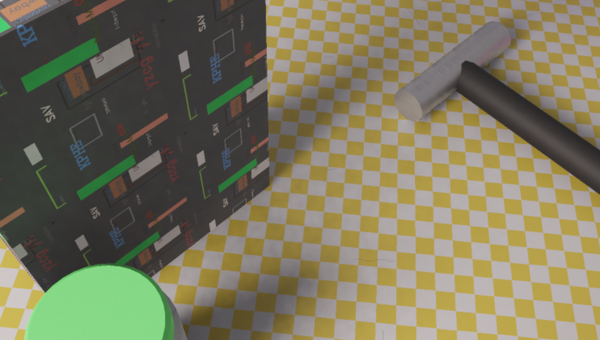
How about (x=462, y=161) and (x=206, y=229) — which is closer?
(x=206, y=229)

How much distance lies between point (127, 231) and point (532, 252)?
256mm

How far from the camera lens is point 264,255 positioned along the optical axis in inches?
15.97

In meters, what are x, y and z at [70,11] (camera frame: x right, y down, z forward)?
(-0.081, -0.056, 0.224)

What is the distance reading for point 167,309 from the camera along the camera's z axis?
0.271 metres

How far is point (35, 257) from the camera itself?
298mm

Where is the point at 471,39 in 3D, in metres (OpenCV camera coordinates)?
(0.133, -0.101, 0.487)

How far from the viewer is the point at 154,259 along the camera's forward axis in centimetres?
38.3

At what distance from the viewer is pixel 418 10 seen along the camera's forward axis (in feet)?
1.774

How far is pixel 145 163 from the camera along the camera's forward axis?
1.029 ft

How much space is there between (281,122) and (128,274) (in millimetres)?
214

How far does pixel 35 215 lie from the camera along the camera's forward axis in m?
0.280

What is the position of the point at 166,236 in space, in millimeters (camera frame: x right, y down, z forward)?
(-79, 39, 376)

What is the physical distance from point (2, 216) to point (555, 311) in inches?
12.46

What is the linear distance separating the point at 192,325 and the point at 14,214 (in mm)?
143

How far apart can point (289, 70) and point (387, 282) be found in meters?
0.191

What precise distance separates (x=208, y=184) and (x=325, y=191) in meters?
0.095

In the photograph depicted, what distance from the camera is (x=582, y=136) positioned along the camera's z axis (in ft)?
1.536

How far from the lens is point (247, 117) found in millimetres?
356
